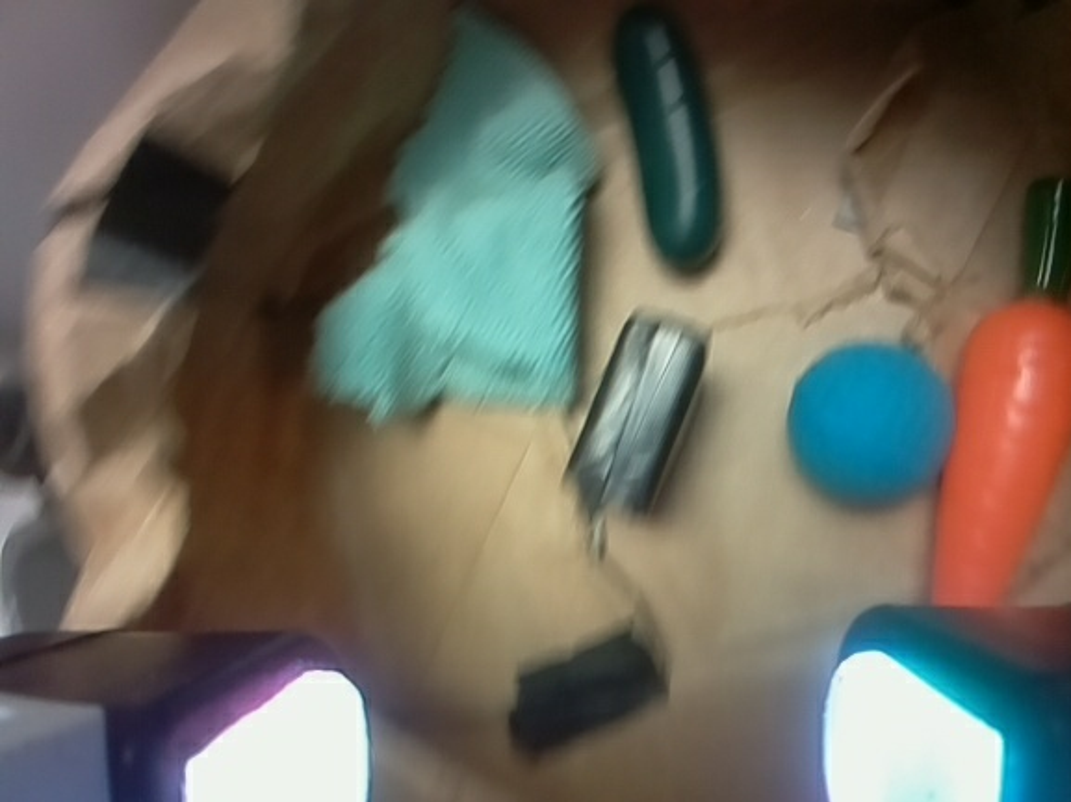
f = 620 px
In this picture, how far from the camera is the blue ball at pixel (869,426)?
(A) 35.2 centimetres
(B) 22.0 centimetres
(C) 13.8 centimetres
C
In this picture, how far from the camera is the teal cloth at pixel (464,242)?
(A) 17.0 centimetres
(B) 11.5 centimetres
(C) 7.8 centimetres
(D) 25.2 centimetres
A
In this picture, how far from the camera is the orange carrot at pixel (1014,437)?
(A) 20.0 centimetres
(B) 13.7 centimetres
B
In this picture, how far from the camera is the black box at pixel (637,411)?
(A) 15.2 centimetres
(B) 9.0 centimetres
A
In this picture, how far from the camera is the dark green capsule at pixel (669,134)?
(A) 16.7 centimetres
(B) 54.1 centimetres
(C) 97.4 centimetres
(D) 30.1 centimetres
A
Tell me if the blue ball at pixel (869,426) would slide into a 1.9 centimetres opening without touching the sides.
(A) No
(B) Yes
A
